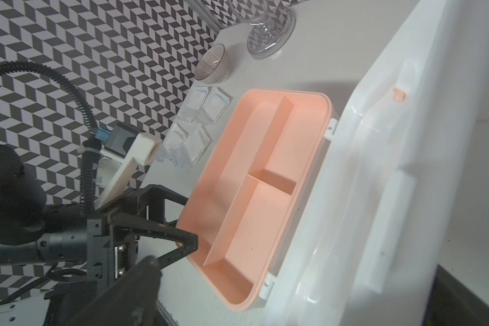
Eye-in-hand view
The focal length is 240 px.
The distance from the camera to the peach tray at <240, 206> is 30 centimeters.
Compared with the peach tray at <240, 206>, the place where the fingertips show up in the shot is lower.
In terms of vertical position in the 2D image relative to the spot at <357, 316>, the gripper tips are further up.
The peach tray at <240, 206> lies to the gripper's left.
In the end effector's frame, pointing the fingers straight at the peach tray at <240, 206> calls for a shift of 3 centimeters to the left and 13 centimeters down.
